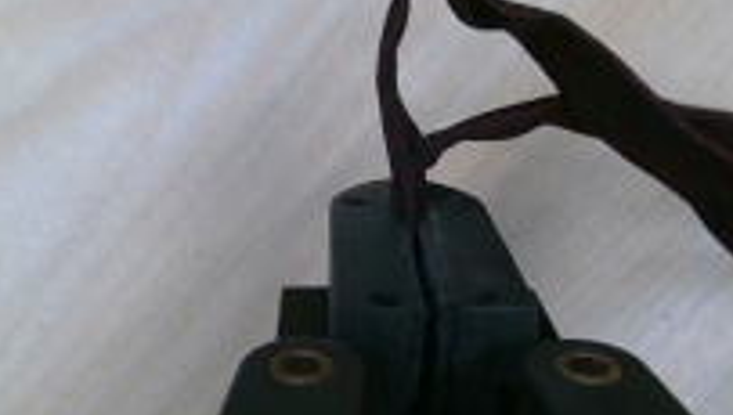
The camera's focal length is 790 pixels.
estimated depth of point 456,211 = 108 millimeters
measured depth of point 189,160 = 144 millimeters
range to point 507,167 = 143 millimeters
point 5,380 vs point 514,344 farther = point 5,380
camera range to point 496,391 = 84 millimeters
